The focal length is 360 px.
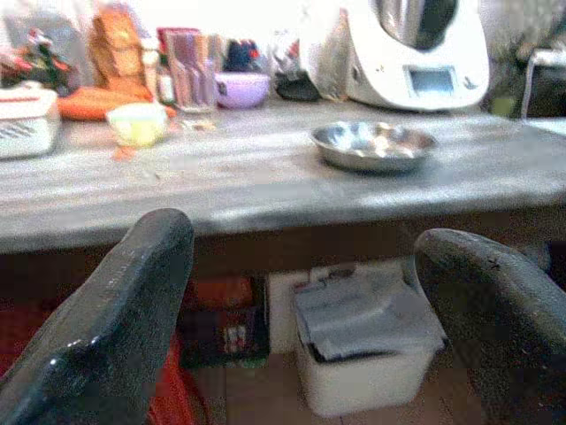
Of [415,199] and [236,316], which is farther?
[236,316]

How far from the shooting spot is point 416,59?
2.476 feet

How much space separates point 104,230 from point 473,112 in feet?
2.57

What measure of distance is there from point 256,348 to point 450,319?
1052mm

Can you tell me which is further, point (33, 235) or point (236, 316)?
point (236, 316)

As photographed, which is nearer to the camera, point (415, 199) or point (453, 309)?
point (453, 309)

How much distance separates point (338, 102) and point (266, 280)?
0.49m

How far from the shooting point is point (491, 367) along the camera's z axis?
0.233 feet

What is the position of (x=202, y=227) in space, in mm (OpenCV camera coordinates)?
(-73, 14, 314)

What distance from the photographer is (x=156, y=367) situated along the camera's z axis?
7.7cm

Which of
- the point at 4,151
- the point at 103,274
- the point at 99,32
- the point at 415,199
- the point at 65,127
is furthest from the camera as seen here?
the point at 99,32

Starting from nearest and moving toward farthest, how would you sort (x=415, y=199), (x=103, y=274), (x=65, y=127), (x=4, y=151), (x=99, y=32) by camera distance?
(x=103, y=274), (x=415, y=199), (x=4, y=151), (x=65, y=127), (x=99, y=32)

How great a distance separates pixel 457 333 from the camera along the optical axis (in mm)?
83

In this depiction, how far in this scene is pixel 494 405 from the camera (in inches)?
2.75

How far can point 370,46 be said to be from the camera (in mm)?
750

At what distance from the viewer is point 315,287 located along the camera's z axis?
936mm

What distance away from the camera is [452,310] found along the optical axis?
0.09m

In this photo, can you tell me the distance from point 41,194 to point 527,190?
50.6 centimetres

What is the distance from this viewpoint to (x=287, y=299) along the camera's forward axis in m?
0.96

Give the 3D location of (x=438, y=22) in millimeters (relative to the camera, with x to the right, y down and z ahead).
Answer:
(311, -385, 718)

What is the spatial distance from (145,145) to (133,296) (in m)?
0.48

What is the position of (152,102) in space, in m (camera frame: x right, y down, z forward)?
(-0.287, -0.237, 0.767)

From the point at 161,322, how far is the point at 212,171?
35.4 centimetres
